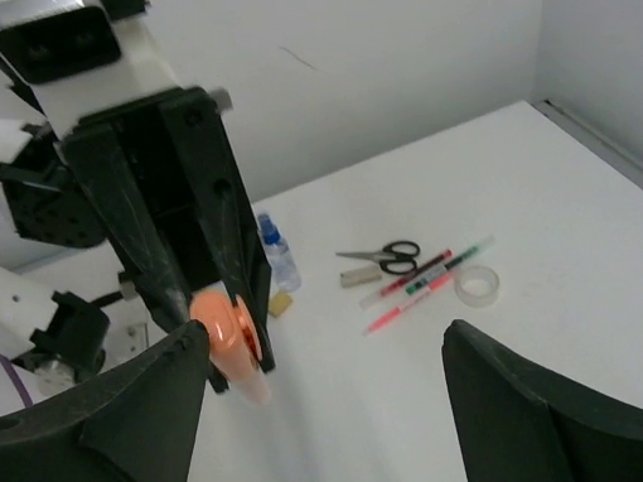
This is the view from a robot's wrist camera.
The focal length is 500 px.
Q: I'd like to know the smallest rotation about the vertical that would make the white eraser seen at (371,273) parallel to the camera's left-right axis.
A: Approx. 7°
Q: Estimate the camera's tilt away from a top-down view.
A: Approx. 46°
